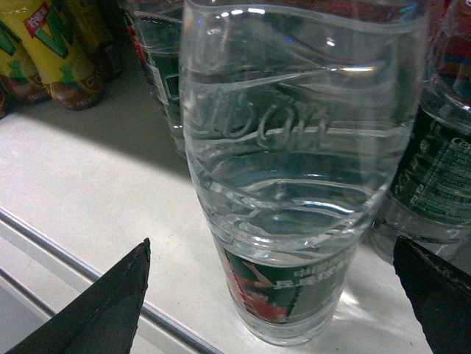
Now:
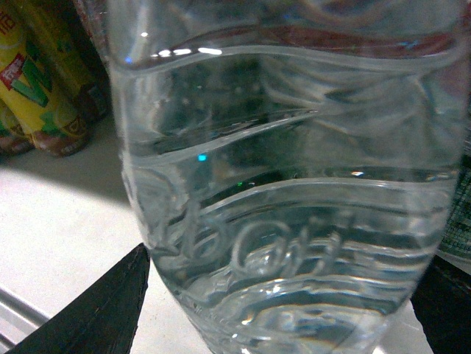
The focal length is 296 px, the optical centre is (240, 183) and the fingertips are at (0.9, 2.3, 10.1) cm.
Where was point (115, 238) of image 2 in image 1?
[126, 186]
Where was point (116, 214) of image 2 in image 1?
[126, 166]
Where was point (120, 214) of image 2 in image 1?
[130, 167]
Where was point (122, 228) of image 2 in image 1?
[132, 178]
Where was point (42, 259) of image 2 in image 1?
[58, 199]
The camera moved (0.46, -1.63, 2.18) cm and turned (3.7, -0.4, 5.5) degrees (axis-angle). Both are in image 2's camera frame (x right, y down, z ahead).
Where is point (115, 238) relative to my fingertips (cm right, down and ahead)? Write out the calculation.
Match in image 1: (126, 186)
Lens distortion: small
Corrected for the turn = (126, 186) rotated by (-3.7, 0.4, -5.5) degrees = (130, 216)
Shift in y = 216 - 238 = -22 px
Pixels from centre = 216 - 183 = 33 px
Depth = (focal length * move down - pixels from centre * move ahead) / shift = (296 * (-1.63) - 33 * 2.18) / (-22) = (-482.48 - 71.94) / (-22) = -554.42 / (-22) = 25.2 cm
Right of the camera ~ -10.8 cm
Down from the camera ~ 4.7 cm
From the fingertips = (right, down, depth) - fingertips = (-10.8, 4.7, 25.2) - (0.9, 2.3, 10.1) = (-11.7, 2.4, 15.1) cm
Between the fingers? no
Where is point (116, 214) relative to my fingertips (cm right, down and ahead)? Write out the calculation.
Match in image 1: (126, 166)
Lens distortion: small
Corrected for the turn = (126, 166) rotated by (-3.7, 0.4, -5.5) degrees = (128, 196)
Shift in y = 196 - 214 = -18 px
Pixels from centre = 196 - 183 = 13 px
Depth = (focal length * move down - pixels from centre * move ahead) / shift = (296 * (-1.63) - 13 * 2.18) / (-18) = (-482.48 - 28.34) / (-18) = -510.82 / (-18) = 28.4 cm
Right of the camera = (x - centre x) * depth / focal length = (116 - 240) * 28.4 / 296 = -11.9 cm
Down from the camera = (y - centre y) * depth / focal length = (214 - 183) * 28.4 / 296 = 3.0 cm
From the fingertips = (right, down, depth) - fingertips = (-11.9, 3.0, 28.4) - (0.9, 2.3, 10.1) = (-12.8, 0.7, 18.3) cm
Between the fingers? no
